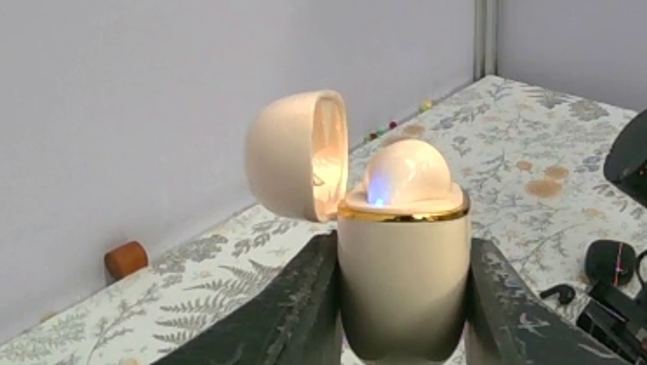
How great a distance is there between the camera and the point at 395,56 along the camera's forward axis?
967 mm

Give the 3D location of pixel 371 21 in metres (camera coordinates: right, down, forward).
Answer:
(0.061, -0.198, 0.913)

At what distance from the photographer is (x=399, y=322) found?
0.117 metres

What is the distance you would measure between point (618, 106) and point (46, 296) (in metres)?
0.745

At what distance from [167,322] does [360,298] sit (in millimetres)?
578

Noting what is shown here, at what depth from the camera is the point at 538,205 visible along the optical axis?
0.773 meters

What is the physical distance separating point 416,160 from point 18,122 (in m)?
0.579

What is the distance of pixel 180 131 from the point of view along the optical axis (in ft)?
2.486

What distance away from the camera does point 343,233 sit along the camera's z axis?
0.395 ft

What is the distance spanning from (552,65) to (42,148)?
0.700 m

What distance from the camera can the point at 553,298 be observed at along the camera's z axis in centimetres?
63.9

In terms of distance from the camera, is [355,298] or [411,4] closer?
[355,298]

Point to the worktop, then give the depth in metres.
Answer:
(541, 162), 0.852 metres

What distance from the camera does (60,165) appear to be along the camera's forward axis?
67.6cm

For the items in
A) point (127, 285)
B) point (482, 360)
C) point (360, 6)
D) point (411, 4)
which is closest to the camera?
point (482, 360)

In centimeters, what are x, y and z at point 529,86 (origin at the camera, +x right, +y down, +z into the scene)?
(29.6, -13.8, 104.2)

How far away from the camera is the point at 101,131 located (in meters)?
0.695

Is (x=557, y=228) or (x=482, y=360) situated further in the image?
(x=557, y=228)
